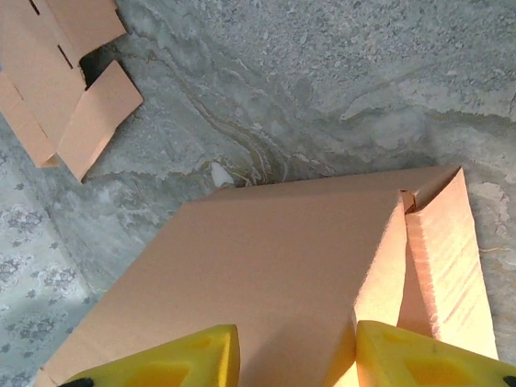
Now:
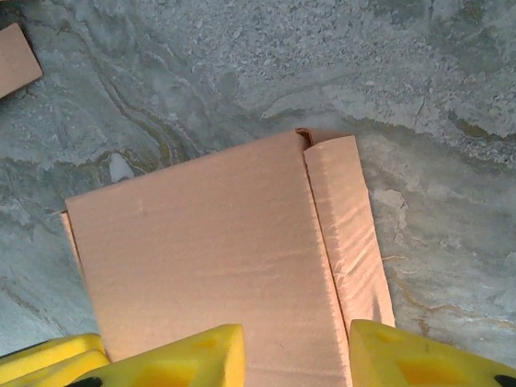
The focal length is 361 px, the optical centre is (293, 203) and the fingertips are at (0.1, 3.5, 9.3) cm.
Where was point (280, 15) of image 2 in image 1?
[343, 13]
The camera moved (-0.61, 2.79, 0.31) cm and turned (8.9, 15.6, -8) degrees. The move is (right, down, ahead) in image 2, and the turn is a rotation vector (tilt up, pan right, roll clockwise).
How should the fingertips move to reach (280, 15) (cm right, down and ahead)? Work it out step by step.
Same point in image 1: (343, 13)
Lens distortion: small
Without the rotation = (343, 13) rotated by (-8.9, -15.6, 8) degrees = (265, 82)
Parallax in y = 82 - 15 = 67 px
Pixels from centre = 82 - 203 = -121 px
Depth = (focal length * move down - pixels from centre * move ahead) / parallax = (361 * 2.79 - (-121) * 0.31) / 67 = (1007.19 - (-37.51)) / 67 = 1044.7 / 67 = 15.6 cm
Right of the camera = (x - centre x) * depth / focal length = (280 - 293) * 15.6 / 361 = -0.6 cm
Down from the camera = (y - centre y) * depth / focal length = (15 - 203) * 15.6 / 361 = -8.1 cm
From the fingertips = (right, down, depth) - fingertips = (-0.6, -8.1, 15.6) - (0.1, 3.5, 9.3) = (-0.7, -11.6, 6.3) cm
Would the fingertips close on that exact spot? no
